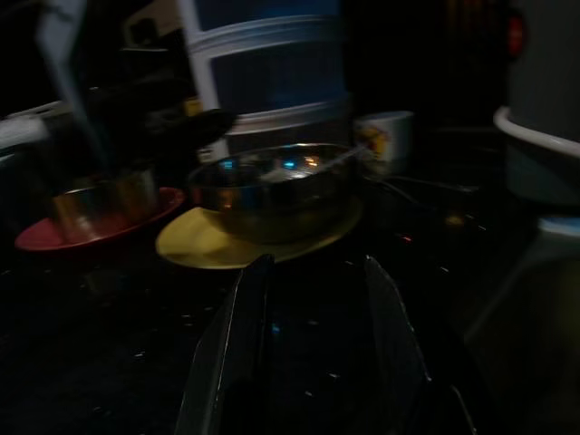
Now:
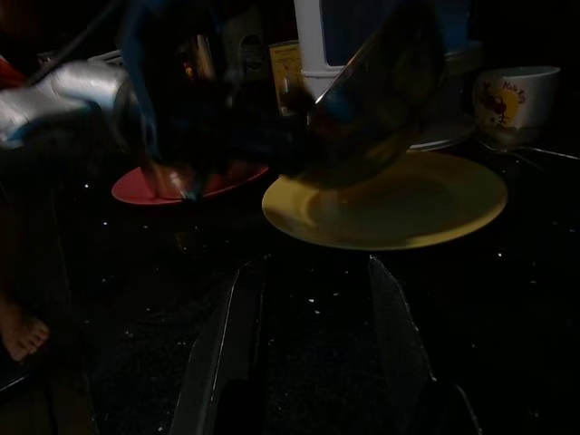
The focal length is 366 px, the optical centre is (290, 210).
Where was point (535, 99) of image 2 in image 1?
[397, 137]
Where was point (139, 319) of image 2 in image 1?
[21, 353]
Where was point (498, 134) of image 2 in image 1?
[374, 167]
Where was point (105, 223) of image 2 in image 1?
[7, 271]
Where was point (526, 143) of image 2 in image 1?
[396, 173]
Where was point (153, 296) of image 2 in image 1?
[41, 331]
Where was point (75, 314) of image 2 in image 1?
out of view
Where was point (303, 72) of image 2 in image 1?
hidden
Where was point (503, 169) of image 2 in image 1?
[372, 196]
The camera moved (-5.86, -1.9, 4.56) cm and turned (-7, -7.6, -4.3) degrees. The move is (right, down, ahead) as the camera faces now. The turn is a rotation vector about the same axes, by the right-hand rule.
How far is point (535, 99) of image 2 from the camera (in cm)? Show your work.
Match in image 1: (397, 137)
Lens distortion: small
Without the rotation = (397, 137) rotated by (7, 7.6, 4.3) degrees = (464, 95)
Disparity in x = 464 - 535 = -71 px
Pixels from centre = 464 - 290 = 174 px
Depth = (focal length × move right - pixels from centre × move ahead) / disparity = (366 × (-5.86) - 174 × 4.56) / (-71) = (-2144.76 - 793.44) / (-71) = -2938.2 / (-71) = 41.4 cm
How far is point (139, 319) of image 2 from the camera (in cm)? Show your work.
Match in image 1: (21, 353)
Lens distortion: small
Without the rotation = (21, 353) rotated by (7, 7.6, 4.3) degrees = (90, 278)
Disparity in x = 90 - 139 = -49 px
Pixels from centre = 90 - 290 = -200 px
Depth = (focal length × move right - pixels from centre × move ahead) / disparity = (366 × (-5.86) - (-200) × 4.56) / (-49) = (-2144.76 - (-912)) / (-49) = -1232.76 / (-49) = 25.2 cm
